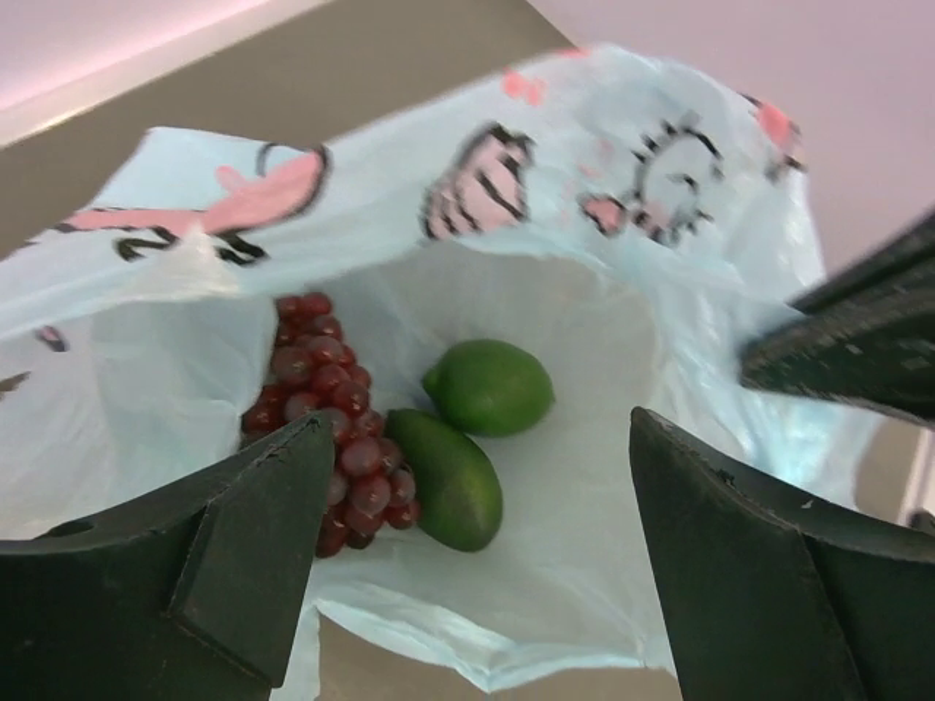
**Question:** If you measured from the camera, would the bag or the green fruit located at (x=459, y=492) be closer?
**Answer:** bag

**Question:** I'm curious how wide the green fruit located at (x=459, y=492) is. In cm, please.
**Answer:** 4.5

